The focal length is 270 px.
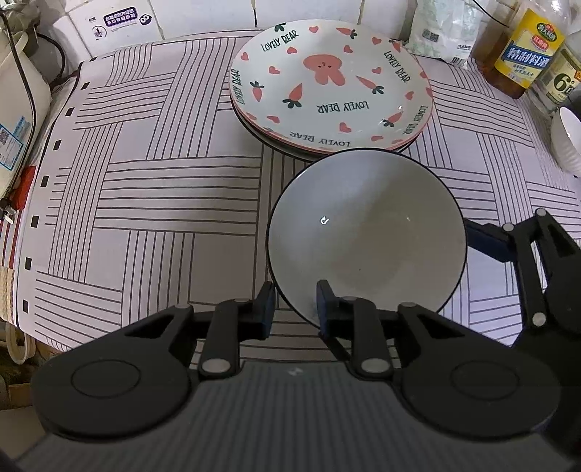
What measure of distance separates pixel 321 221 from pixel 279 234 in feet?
0.099

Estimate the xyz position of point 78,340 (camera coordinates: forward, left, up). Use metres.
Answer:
(0.194, 0.225, -0.123)

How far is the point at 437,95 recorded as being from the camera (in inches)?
11.14

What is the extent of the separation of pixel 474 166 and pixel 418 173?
0.549 feet

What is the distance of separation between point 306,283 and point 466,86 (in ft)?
1.177

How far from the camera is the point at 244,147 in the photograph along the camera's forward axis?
0.253 meters

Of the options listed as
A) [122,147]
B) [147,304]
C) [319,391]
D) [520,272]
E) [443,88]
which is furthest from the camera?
[443,88]

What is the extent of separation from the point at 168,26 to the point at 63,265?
0.358 meters

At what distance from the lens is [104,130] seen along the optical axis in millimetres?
265

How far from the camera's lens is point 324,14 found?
0.981 ft

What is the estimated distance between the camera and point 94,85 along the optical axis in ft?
0.947

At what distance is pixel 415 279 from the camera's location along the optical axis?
155 mm

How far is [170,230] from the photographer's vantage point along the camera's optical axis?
229 millimetres

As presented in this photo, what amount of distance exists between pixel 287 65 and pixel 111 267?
27.5 centimetres

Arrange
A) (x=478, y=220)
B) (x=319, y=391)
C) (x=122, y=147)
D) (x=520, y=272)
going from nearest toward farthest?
(x=319, y=391) < (x=520, y=272) < (x=478, y=220) < (x=122, y=147)

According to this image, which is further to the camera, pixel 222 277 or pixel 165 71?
pixel 165 71

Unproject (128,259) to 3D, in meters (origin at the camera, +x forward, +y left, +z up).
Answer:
(0.220, 0.156, -0.035)

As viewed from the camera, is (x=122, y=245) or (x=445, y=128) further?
(x=445, y=128)

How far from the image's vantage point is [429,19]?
0.243 meters

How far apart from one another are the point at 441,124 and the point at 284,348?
0.943 feet

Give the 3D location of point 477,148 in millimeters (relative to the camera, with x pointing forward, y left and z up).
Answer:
(263, -218, 88)

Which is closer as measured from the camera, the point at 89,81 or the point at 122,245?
the point at 122,245

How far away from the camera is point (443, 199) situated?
0.145 metres
